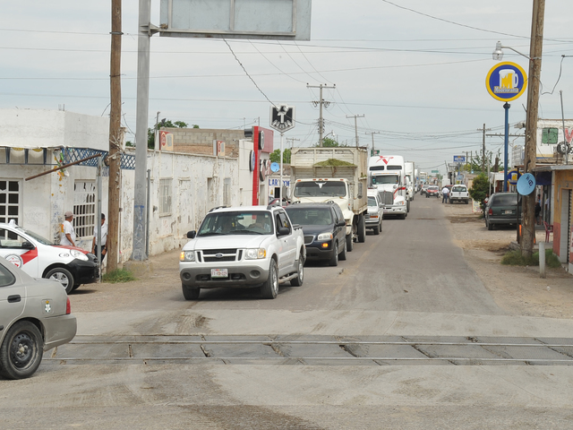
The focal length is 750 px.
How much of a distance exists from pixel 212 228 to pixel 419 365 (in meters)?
7.38

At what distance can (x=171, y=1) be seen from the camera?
17456 mm

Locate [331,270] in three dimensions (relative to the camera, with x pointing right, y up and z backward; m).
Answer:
(1.20, -1.49, -20.01)

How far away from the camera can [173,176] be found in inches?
1091

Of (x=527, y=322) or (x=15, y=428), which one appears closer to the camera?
(x=15, y=428)

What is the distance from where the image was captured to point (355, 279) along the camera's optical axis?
17.9 m

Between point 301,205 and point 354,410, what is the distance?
15635mm

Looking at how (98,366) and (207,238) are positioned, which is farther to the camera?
(207,238)

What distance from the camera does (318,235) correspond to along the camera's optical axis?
2066 centimetres

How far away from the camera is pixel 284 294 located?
51.1 feet

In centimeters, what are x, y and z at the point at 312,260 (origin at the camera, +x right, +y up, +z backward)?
(72, -127, -2113)

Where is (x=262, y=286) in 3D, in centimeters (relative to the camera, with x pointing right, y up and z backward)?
(-46, -137, -1444)

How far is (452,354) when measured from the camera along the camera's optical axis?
375 inches

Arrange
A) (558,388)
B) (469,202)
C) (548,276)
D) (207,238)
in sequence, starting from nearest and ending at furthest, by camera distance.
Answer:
(558,388) < (207,238) < (548,276) < (469,202)

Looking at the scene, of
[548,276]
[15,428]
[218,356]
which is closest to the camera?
[15,428]

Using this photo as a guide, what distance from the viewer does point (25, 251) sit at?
49.5 feet

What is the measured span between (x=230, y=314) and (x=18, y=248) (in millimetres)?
5103

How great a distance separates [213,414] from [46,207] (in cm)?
1295

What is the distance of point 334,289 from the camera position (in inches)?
633

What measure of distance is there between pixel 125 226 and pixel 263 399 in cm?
1676

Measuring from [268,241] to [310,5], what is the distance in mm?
5800

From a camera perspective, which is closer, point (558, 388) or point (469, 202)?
point (558, 388)

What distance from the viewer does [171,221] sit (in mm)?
27839
